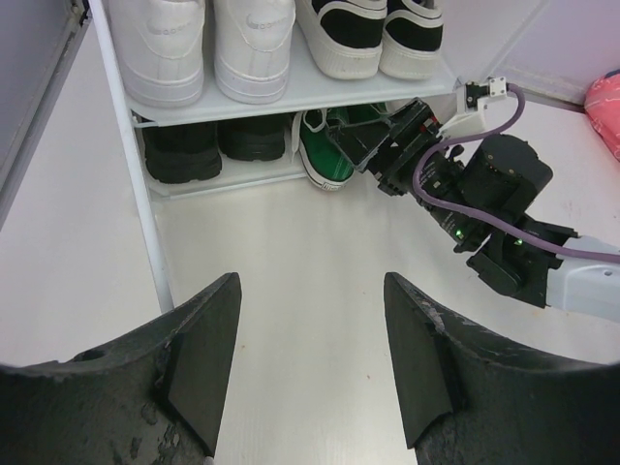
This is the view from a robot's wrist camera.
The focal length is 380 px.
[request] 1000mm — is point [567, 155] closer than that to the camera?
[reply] Yes.
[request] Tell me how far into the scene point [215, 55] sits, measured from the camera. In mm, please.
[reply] The camera is 356mm from point [215, 55].
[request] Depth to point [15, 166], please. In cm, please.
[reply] That's 47.1cm.
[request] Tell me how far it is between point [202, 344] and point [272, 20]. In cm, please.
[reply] I'd say 29.3cm.
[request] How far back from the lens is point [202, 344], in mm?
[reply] Around 99mm.
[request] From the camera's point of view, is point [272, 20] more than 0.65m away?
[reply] No.
